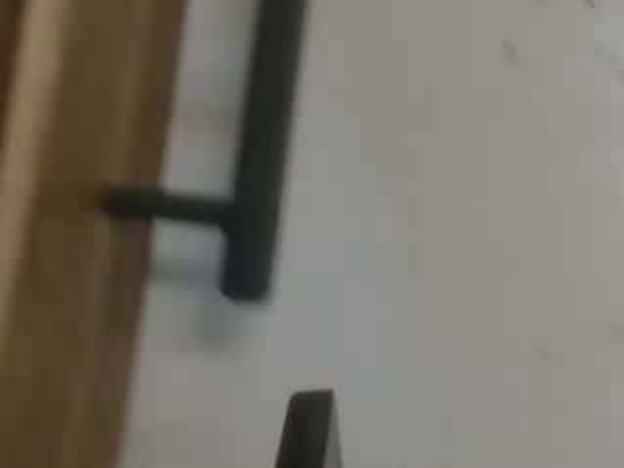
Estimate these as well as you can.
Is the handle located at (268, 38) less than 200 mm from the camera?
no
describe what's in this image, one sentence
A blurry close-up of a dark bar handle mounted on a wooden surface, with a pale speckled background and a dark tip poking in at the bottom edge.
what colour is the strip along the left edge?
It's brown, with a lighter tan band.
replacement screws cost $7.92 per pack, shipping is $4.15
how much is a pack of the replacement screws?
$7.92 per pack
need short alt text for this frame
Bar handle on wood, blurry close-up
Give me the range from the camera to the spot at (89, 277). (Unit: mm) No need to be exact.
roughly 382 mm
